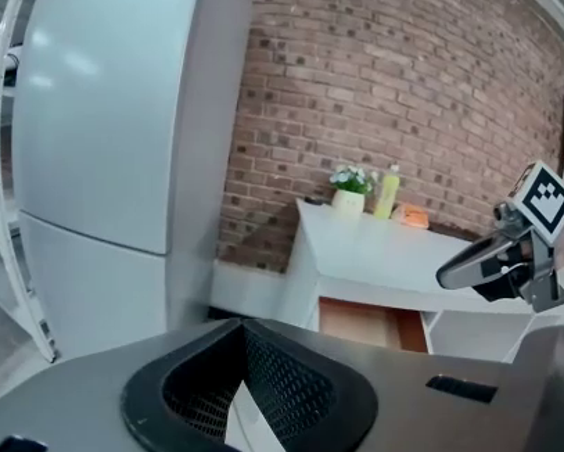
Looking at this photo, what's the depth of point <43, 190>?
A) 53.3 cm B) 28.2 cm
B)
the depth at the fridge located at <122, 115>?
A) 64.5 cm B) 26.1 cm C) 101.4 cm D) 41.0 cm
B)
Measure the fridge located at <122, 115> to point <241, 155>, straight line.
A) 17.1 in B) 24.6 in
B)
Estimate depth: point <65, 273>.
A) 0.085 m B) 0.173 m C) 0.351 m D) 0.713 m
C)
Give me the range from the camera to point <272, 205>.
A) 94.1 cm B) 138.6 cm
A)
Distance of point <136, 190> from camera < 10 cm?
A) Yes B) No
B)
